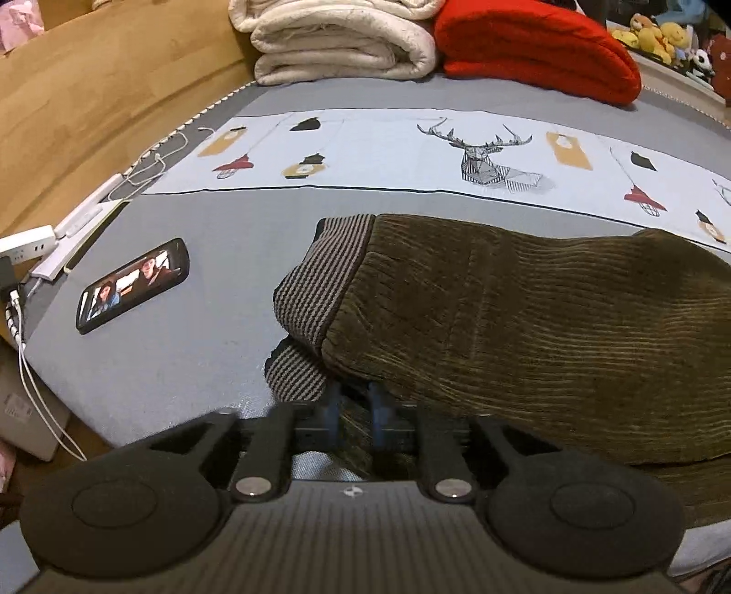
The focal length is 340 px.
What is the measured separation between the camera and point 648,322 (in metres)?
0.189

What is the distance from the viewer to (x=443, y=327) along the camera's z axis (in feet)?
0.645

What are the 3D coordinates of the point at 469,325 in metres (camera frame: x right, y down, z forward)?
(0.068, 0.011, 0.198)

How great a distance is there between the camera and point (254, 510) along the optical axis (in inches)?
2.09

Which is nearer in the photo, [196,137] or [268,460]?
[268,460]

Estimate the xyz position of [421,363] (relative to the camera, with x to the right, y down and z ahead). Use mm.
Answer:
(36, 31, 184)

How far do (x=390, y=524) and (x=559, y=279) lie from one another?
231mm

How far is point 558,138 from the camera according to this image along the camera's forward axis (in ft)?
1.399

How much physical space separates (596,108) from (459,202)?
23.52 inches

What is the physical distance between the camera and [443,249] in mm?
222

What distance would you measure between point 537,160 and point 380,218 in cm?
30.3

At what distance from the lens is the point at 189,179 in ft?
1.529

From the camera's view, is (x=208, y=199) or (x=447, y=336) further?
(x=208, y=199)

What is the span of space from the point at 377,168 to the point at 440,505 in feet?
1.320

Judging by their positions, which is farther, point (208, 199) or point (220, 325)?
point (208, 199)

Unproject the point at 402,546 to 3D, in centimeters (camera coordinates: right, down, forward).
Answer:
(0.8, 3.9, 4.5)

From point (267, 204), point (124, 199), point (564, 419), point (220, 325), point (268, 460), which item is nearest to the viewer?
point (268, 460)

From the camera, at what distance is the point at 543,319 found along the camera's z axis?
0.205m

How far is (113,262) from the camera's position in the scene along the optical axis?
361 mm

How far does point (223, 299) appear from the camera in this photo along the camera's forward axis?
11.49 inches

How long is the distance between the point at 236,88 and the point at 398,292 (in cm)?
93.7

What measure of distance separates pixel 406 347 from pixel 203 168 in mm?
471

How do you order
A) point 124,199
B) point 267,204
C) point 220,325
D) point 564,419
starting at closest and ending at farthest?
point 564,419
point 220,325
point 267,204
point 124,199
